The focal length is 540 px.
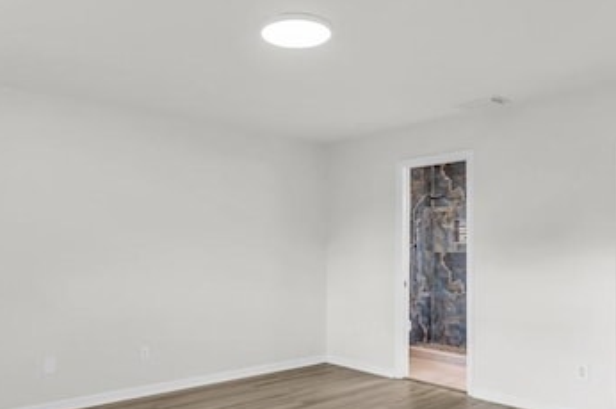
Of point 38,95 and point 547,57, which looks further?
point 38,95

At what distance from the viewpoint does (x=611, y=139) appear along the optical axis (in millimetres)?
3978

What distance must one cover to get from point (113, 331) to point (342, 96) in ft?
9.01

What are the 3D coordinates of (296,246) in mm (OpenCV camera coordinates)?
(-131, 480, 5933)

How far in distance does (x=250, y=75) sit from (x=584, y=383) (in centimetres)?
336

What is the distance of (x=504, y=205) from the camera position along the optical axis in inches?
181

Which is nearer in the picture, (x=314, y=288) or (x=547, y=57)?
(x=547, y=57)

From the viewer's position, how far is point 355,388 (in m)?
4.93

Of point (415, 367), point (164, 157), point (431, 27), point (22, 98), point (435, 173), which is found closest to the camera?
point (431, 27)

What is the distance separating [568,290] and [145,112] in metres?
3.84

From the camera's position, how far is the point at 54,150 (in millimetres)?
4287

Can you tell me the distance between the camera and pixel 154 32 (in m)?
3.09

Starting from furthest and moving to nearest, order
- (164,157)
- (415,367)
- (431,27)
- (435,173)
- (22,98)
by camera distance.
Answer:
(435,173), (415,367), (164,157), (22,98), (431,27)

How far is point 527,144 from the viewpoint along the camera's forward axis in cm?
448

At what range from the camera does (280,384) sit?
16.6ft

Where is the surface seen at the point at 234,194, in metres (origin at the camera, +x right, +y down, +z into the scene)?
(-0.75, -0.08, 5.43)

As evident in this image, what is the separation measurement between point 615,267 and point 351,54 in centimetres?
244

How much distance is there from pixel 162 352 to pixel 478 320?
2847 millimetres

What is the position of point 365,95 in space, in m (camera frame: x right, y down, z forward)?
(0.46, -0.85, 4.33)

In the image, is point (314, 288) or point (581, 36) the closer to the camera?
point (581, 36)

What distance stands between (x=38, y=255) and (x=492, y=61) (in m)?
3.59

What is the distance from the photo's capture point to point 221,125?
537 centimetres

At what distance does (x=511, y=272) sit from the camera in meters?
4.51
